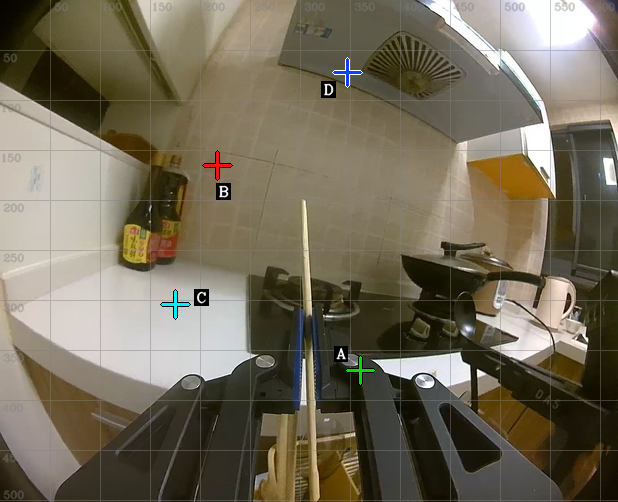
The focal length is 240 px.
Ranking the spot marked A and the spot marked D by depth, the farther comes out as the spot marked D.
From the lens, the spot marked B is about 68.0 centimeters away.
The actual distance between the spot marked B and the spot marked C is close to 50.6 centimeters.
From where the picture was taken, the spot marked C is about 34.0 centimeters away.
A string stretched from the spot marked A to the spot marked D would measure 95.4 centimeters.
